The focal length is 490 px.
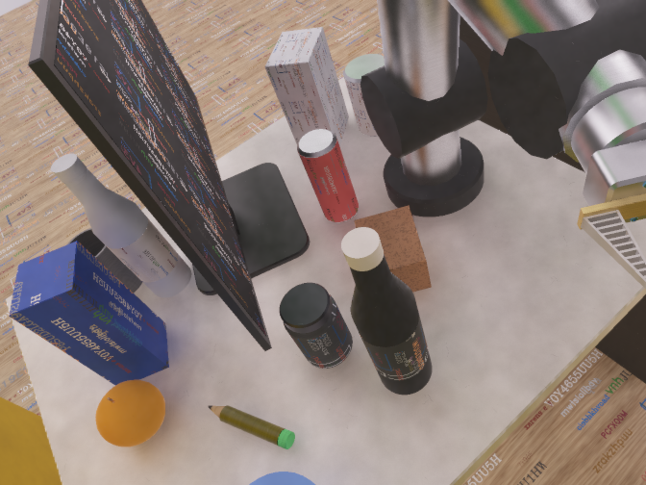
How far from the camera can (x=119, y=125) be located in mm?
351

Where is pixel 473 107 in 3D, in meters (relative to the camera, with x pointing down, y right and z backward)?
(-0.160, 0.178, -0.564)

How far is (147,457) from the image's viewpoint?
0.567 metres

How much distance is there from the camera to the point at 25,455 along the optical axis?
0.847 metres

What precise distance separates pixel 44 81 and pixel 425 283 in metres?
0.437

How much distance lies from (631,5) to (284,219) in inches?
19.51

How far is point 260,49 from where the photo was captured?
2.578 meters

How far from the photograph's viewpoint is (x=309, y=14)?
2684 millimetres

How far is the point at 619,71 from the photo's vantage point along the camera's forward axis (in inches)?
13.39

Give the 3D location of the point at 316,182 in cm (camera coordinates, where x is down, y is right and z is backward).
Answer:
(-7.9, -0.7, -64.6)

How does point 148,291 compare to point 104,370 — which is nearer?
point 104,370

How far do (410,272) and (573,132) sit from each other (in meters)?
0.255

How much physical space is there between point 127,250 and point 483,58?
681mm

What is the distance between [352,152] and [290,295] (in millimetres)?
351

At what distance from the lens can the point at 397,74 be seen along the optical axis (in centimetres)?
52.7

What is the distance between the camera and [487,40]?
1.337 ft

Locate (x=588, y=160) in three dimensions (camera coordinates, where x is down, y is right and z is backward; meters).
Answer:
(-0.061, 0.196, -0.345)

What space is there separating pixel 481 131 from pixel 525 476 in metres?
0.771

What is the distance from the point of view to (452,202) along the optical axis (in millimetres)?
639
